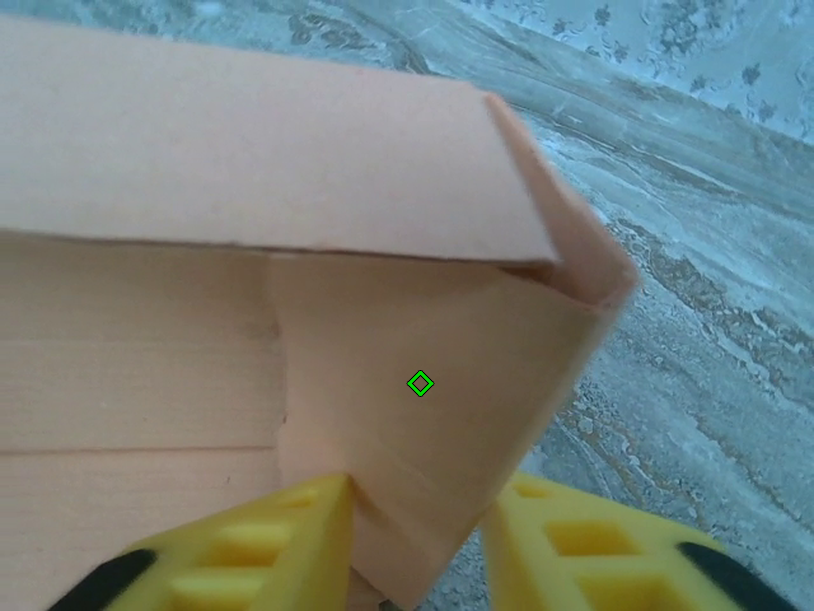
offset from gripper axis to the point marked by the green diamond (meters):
right: 0.000, up: 0.035
